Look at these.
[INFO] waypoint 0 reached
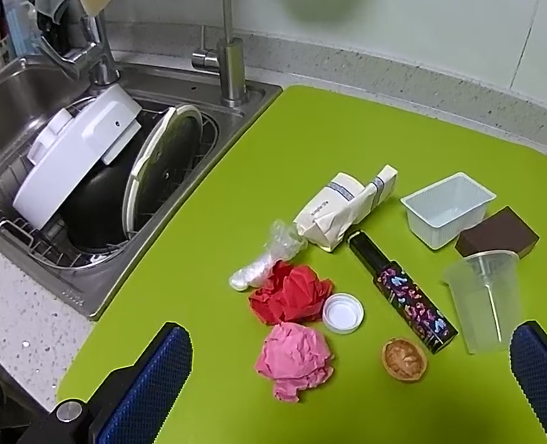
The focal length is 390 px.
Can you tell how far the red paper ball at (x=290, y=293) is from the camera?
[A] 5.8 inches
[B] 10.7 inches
[B]
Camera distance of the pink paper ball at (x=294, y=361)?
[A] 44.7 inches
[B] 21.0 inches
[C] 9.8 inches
[C]
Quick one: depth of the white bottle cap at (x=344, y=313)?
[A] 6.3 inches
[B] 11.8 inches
[B]
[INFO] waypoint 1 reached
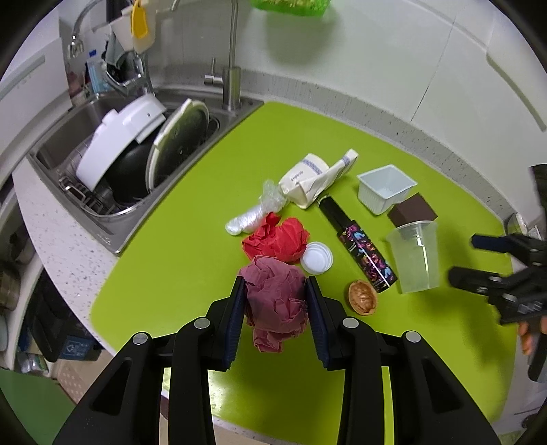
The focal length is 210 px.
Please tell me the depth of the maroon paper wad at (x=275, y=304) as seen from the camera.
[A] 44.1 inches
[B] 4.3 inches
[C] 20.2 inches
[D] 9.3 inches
[B]
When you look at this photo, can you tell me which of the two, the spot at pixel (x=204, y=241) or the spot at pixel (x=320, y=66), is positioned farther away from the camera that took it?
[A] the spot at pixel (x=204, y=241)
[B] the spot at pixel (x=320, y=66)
[B]
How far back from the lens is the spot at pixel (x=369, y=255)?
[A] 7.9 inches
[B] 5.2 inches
[A]
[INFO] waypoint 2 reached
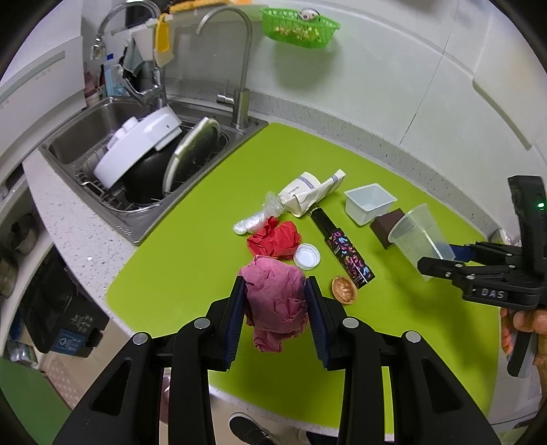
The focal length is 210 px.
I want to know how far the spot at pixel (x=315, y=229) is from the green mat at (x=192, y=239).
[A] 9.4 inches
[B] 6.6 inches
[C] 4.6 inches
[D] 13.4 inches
[B]
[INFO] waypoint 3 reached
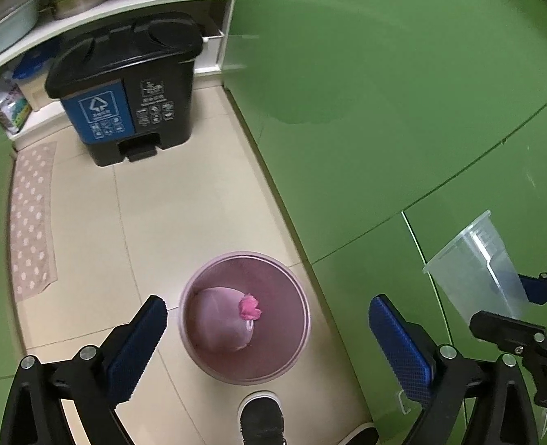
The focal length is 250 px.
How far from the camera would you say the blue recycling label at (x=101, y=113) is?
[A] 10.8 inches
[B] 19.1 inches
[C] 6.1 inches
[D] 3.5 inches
[B]
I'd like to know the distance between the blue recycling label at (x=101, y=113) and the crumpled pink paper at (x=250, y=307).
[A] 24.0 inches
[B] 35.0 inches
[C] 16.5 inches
[A]
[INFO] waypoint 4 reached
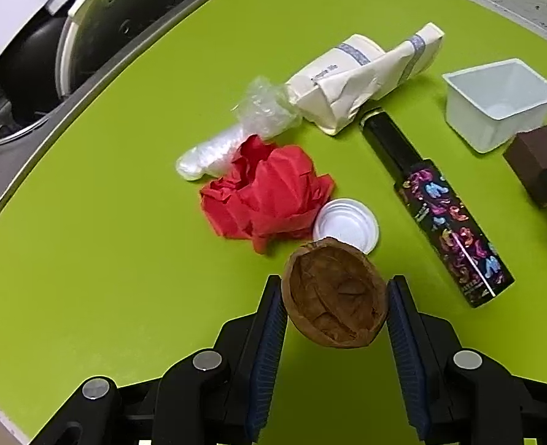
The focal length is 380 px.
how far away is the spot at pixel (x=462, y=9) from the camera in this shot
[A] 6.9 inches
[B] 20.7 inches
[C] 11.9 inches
[C]
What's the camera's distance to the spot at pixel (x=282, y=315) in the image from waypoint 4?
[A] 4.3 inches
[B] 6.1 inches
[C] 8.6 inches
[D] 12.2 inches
[A]
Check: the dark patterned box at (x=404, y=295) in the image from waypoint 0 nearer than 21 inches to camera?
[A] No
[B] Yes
[B]
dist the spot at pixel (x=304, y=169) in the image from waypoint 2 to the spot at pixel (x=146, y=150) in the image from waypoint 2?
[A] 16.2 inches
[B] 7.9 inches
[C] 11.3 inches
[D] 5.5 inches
[C]
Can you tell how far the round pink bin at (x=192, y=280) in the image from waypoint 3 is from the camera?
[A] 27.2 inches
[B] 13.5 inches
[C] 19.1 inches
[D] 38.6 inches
[B]
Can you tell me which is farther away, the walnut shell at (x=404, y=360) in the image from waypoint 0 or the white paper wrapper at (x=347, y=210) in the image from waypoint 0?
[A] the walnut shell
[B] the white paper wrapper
[B]
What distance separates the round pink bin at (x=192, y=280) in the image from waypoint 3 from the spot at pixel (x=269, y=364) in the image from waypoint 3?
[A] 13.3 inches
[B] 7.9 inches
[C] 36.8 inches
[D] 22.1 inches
[B]
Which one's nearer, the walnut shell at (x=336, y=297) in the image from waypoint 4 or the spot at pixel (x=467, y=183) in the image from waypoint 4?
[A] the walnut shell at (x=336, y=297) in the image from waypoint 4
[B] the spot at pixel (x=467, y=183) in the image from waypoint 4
[A]
